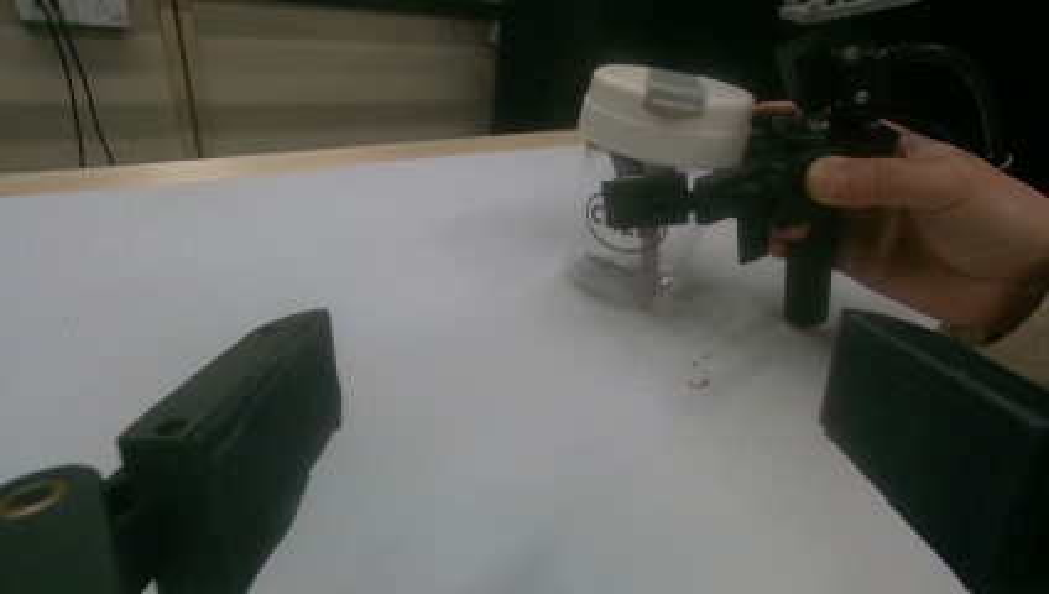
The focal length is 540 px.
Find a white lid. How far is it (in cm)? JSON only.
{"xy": [669, 117], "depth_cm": 23.4}
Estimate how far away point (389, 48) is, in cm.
152.6
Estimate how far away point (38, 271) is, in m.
0.254
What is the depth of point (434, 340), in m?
0.252
